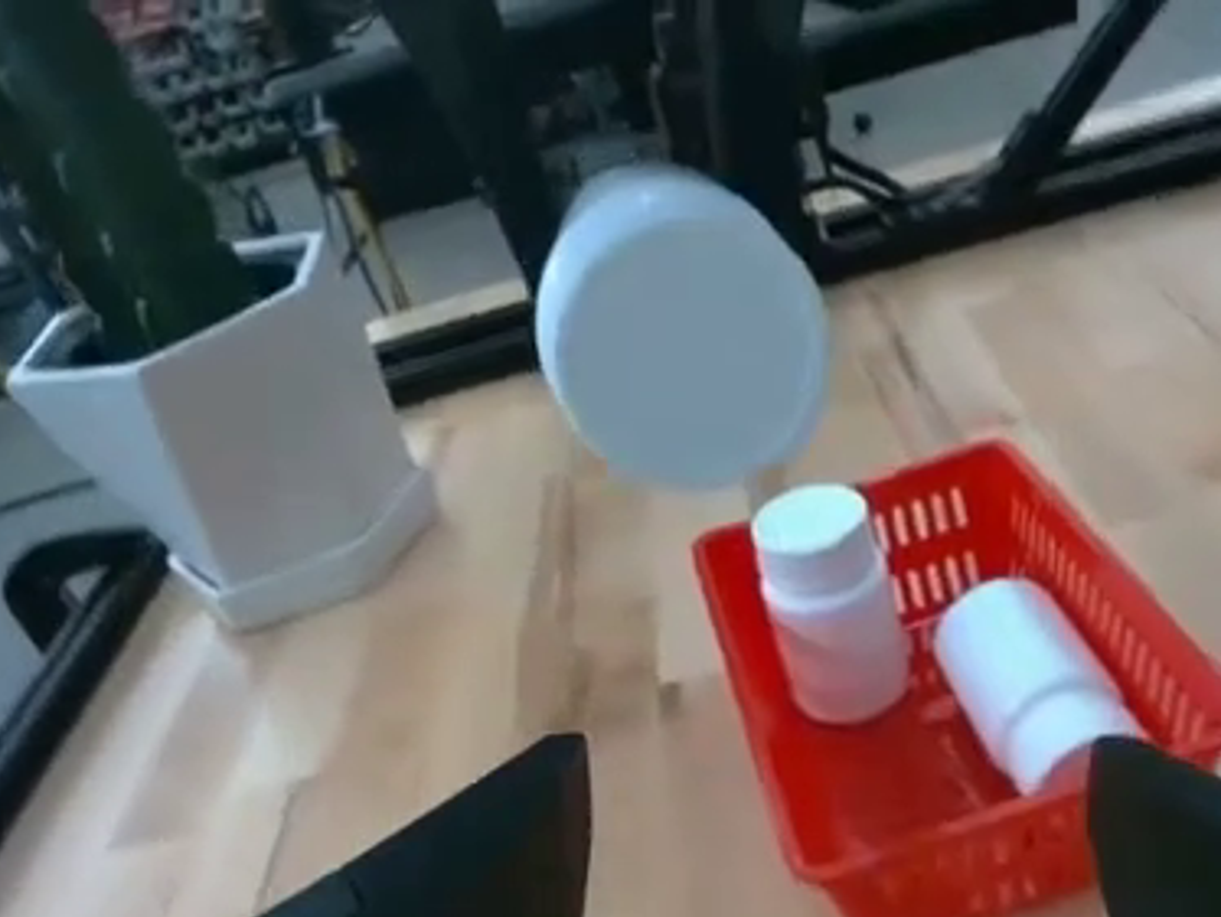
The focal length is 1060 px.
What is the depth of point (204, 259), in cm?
44.7
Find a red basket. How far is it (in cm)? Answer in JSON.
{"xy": [938, 850], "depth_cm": 24.9}
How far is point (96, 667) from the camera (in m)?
0.502
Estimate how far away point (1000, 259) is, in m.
0.606
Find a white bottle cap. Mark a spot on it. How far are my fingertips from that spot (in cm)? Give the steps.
Where the fingertips would meet: pixel (845, 781), depth: about 11.0 cm
White bottle cap: pixel (677, 298), depth: about 13.1 cm
Ahead = object depth - fingertip depth = 13.1 - 11.0 = 2.1 cm
Right of the fingertips: about -1.9 cm
Down from the fingertips: about -5.6 cm
Straight-line distance = sqrt(ahead^2 + right^2 + down^2) = sqrt(2.1^2 + (-1.9)^2 + (-5.6)^2) = 6.3 cm
